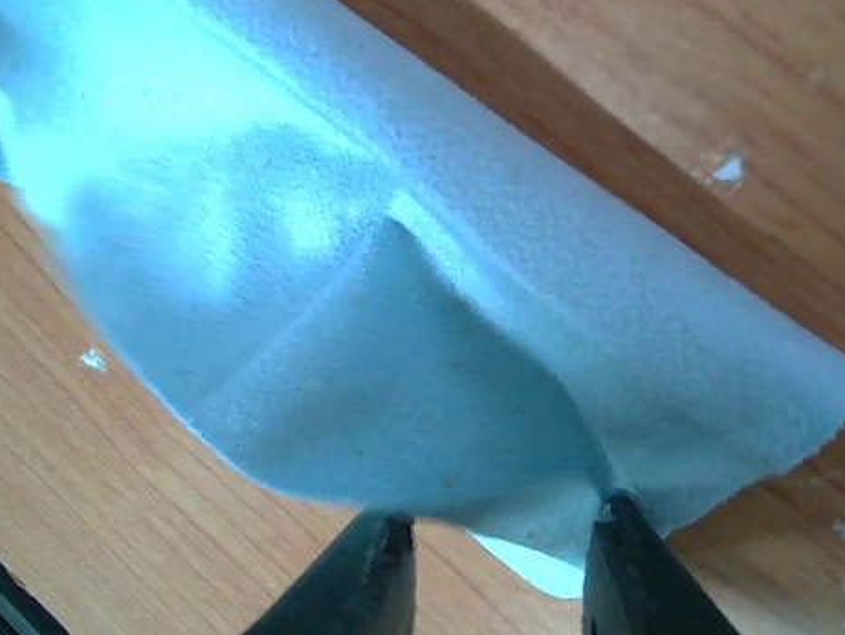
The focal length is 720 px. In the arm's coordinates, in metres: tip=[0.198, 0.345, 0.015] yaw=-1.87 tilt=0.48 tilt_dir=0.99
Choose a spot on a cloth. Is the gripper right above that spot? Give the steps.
Cloth: at (395, 309)
Spot straight below the gripper: (505, 523)
Offset right in the image ≈ -0.015 m
Offset up in the image ≈ 0.029 m
Image right, in the arm's axes = (cos(yaw), sin(yaw)) = (cos(-1.87), sin(-1.87)) = (-0.295, -0.956)
Image up, in the arm's axes = (-sin(yaw), cos(yaw)) = (0.956, -0.295)
Move = offset right × image right + offset up × image up = -0.015 × (-0.295, -0.956) + 0.029 × (0.956, -0.295) = (0.032, 0.006) m
Target = tip + move = (0.198, 0.345) + (0.032, 0.006) = (0.230, 0.351) m
Distance to move = √(0.032² + 0.006²) = 0.033 m
Lined up (within 0.02 m)? 0.033 ≥ 0.02, so no
